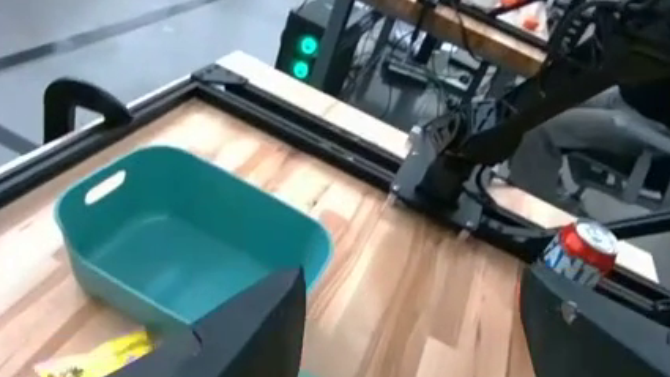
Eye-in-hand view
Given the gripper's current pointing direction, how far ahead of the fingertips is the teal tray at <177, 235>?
36.5 cm in the pointing direction.
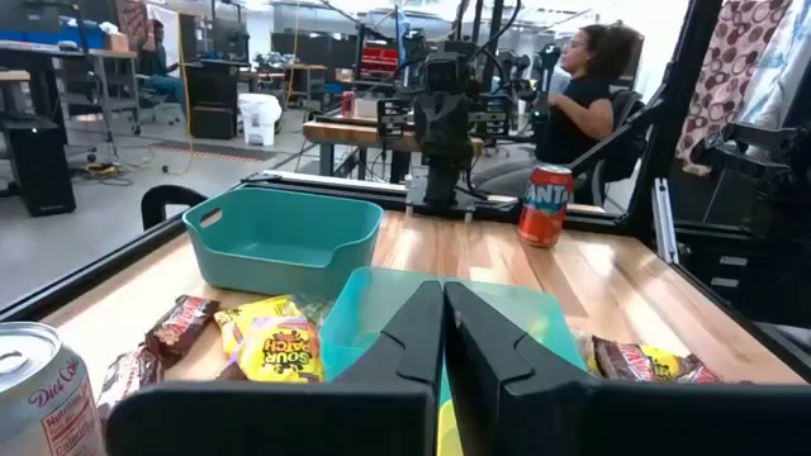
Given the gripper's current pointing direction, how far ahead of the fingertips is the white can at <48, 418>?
3.7 cm in the pointing direction.
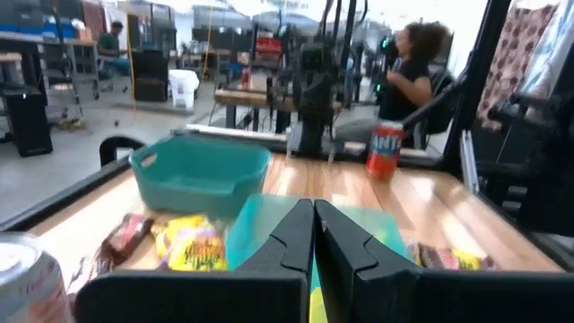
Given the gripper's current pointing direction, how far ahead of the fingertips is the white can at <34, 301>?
3.6 cm in the pointing direction.
